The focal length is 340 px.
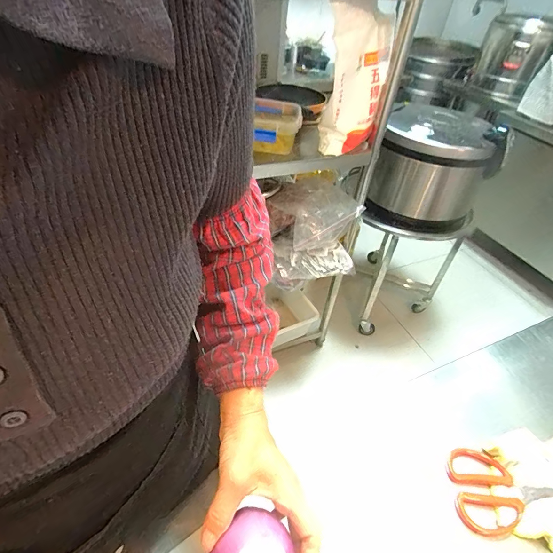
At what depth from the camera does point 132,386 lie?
0.702ft

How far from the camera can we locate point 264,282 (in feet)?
1.210

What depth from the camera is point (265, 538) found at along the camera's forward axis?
0.286 meters

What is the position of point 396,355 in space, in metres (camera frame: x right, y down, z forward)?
(0.573, 0.377, 1.640)

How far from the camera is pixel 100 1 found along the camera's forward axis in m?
0.131

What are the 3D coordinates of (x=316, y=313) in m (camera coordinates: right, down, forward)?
(0.167, 0.155, 1.424)

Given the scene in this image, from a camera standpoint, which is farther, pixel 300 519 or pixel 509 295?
pixel 509 295

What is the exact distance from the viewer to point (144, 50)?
5.68 inches

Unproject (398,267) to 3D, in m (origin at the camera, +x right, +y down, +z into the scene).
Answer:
(0.796, -0.060, 2.244)

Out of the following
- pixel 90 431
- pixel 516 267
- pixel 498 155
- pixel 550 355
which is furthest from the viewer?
pixel 516 267

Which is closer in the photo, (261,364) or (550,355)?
(261,364)

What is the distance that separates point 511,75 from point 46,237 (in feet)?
8.721

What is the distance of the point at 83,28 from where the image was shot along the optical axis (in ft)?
0.423

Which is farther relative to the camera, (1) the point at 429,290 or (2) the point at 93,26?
(1) the point at 429,290

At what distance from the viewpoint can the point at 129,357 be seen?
0.669 feet

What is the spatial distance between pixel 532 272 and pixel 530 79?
3.503 ft

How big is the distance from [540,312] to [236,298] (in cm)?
231.4

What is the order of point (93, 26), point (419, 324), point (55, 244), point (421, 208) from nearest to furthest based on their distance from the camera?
point (93, 26)
point (55, 244)
point (421, 208)
point (419, 324)

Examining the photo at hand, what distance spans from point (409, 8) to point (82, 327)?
0.937 m

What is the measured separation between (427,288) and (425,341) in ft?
0.921

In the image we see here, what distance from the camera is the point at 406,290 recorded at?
1.888 meters

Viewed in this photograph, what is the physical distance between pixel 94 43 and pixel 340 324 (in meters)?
1.712

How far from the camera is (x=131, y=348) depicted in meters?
0.203
